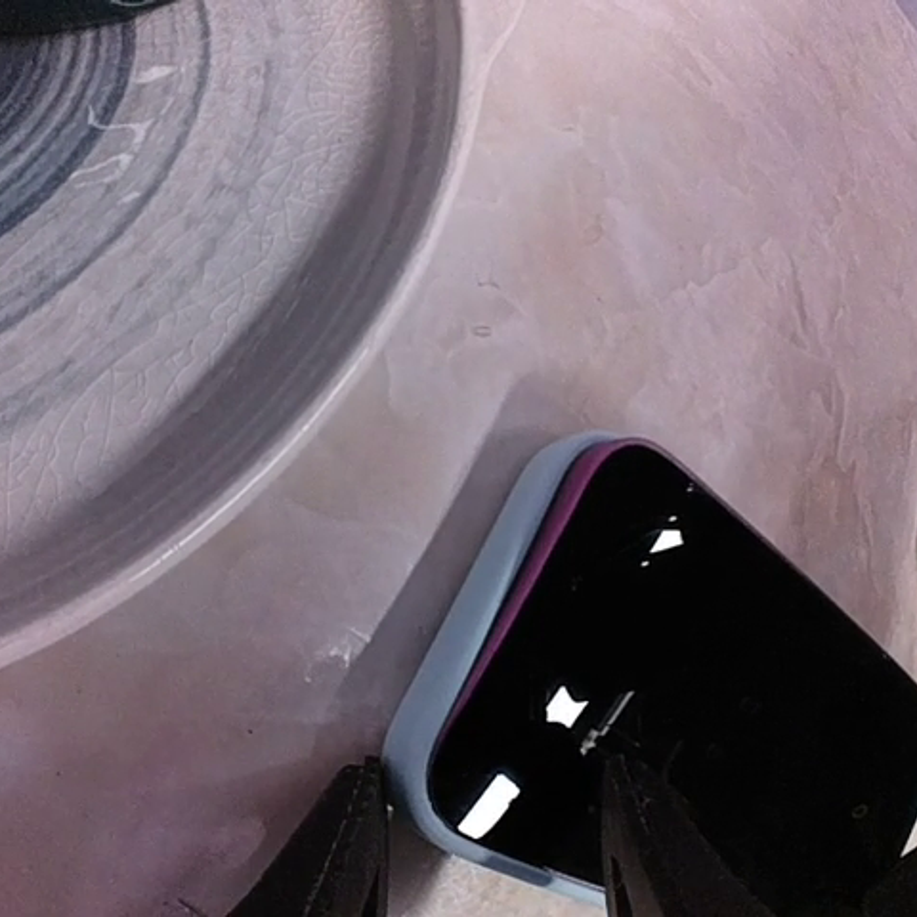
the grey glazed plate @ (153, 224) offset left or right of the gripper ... Left by 4.8 cm.
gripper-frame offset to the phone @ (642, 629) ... Right by 2.5 cm, up by 1.5 cm and forward by 2.1 cm.
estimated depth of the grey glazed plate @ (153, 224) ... 8.4 cm.
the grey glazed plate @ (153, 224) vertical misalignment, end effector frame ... Up by 8.0 cm.
